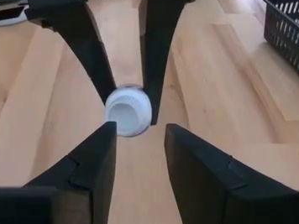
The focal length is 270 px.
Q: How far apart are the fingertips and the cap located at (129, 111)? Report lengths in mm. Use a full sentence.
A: From the end effector fingertips to the cap located at (129, 111) it is 21 mm.
